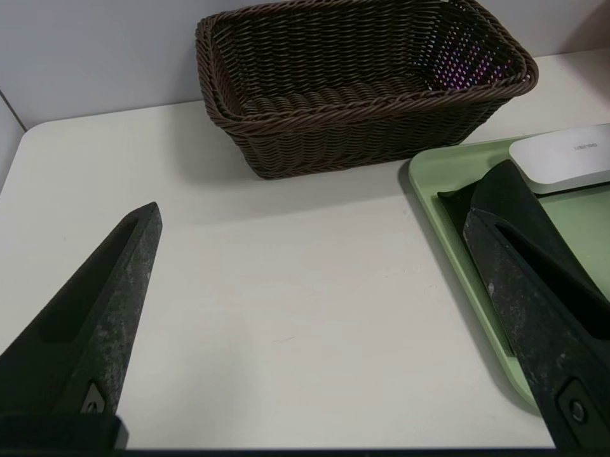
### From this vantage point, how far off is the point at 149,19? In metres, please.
0.432 metres or so.

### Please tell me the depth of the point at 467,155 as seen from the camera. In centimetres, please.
The point at 467,155 sits about 43.8 centimetres away.

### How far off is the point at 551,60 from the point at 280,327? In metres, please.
They're about 0.525 metres apart.

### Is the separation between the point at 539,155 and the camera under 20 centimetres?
nope

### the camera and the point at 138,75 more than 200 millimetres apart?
yep

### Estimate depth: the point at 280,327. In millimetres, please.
Maybe 323 millimetres.

